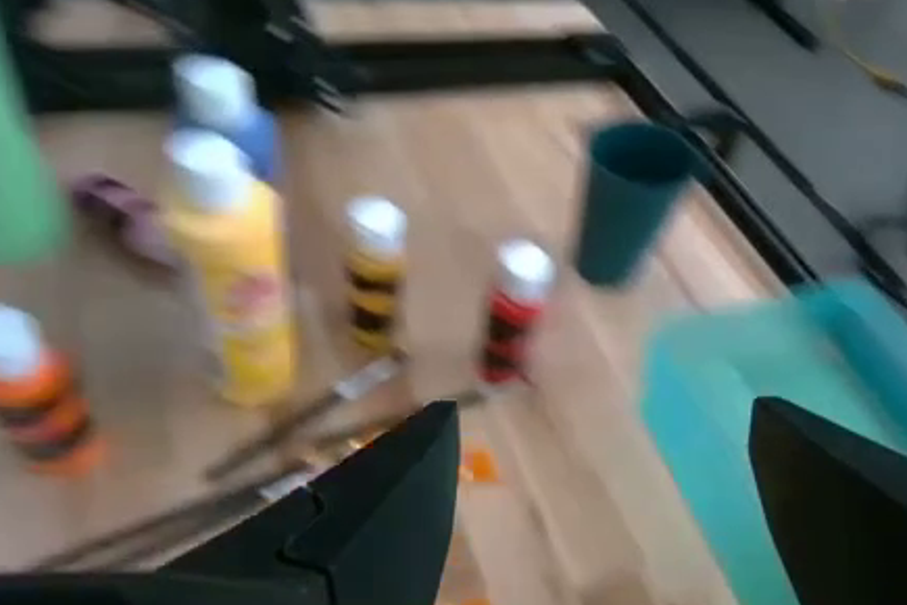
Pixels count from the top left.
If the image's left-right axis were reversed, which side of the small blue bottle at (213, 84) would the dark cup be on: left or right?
left
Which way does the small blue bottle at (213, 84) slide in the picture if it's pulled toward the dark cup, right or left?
right
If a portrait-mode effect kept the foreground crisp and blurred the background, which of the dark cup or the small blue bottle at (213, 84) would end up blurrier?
the dark cup
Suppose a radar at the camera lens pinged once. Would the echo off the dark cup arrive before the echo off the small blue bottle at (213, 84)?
no
